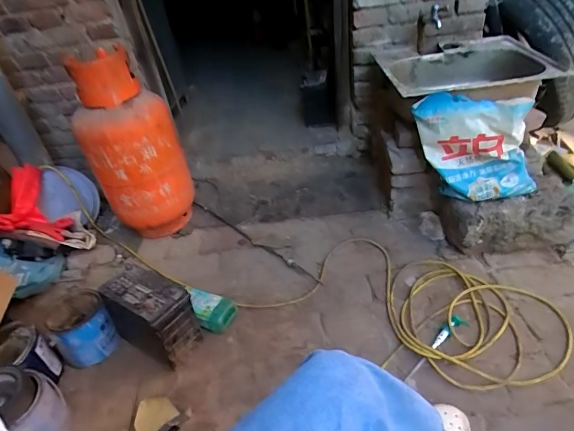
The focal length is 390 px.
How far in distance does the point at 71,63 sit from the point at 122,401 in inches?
40.39

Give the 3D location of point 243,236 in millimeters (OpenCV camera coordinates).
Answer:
(-161, 77, 1457)

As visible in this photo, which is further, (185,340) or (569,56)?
(569,56)

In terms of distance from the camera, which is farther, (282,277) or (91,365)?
(282,277)

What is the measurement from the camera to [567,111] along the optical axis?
1475 millimetres

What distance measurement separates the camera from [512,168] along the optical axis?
112.5 cm

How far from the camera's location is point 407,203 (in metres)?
1.371

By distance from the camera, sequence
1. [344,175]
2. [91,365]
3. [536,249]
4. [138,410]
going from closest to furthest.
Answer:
1. [138,410]
2. [91,365]
3. [536,249]
4. [344,175]

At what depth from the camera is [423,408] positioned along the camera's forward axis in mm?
647

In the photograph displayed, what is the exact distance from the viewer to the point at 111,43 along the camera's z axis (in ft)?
4.488

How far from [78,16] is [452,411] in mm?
1842

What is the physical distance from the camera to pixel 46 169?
155.6 cm

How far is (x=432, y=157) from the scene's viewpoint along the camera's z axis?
1.179 metres

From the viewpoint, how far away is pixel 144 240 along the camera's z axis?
1.497 metres

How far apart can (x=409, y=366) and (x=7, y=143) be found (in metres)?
1.666

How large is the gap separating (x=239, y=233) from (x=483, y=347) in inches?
34.65

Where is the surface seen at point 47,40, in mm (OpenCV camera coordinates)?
(-943, -693, 1575)

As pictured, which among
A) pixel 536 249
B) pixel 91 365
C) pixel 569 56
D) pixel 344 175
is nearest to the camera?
pixel 91 365

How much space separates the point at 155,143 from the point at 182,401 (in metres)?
0.786

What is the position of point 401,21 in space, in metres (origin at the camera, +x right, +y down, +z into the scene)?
(0.382, -0.648, 1.298)

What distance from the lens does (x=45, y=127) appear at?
1.734 m

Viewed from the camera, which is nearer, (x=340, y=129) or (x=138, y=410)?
(x=138, y=410)

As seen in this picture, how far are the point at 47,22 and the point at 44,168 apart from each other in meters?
0.553
